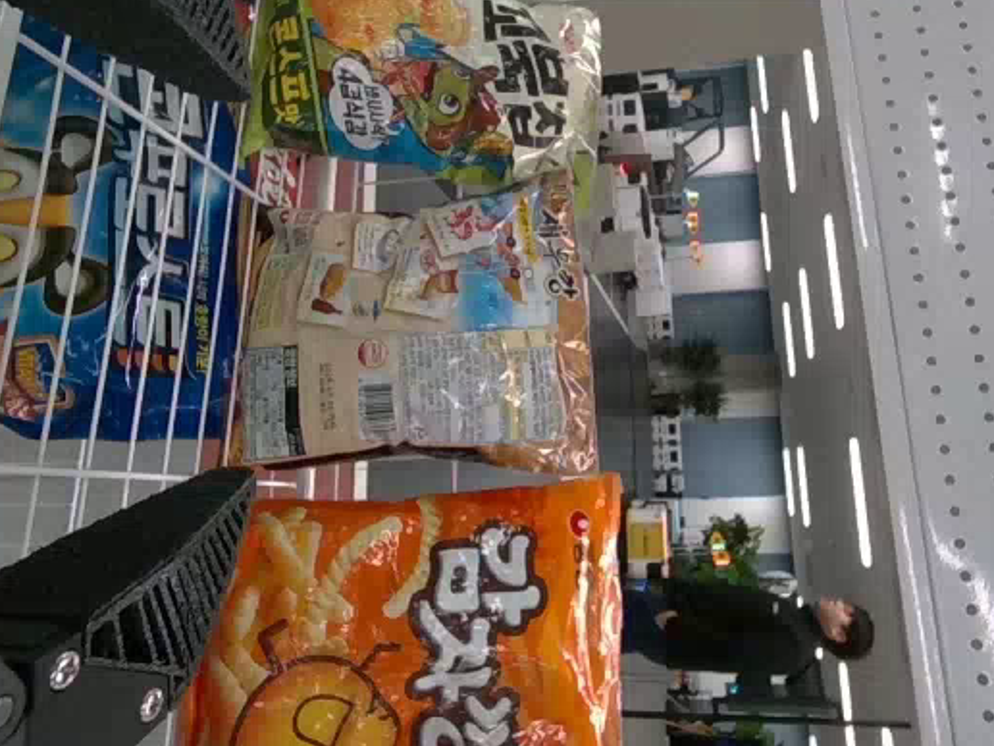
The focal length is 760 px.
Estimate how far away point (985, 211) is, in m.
0.435
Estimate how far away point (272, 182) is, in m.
0.484
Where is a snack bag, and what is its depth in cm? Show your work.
Pixel: (386, 64)
Opposite edges: (259, 35), (599, 83)
Apparent size = sqrt((599 - 259)**2 + (83 - 35)**2) = 343 px
Actual size ~ 21.8 cm
Distance = focal length * actual size / apparent size = 760 * 21.8 / 343 = 48.3 cm
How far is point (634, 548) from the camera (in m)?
6.685
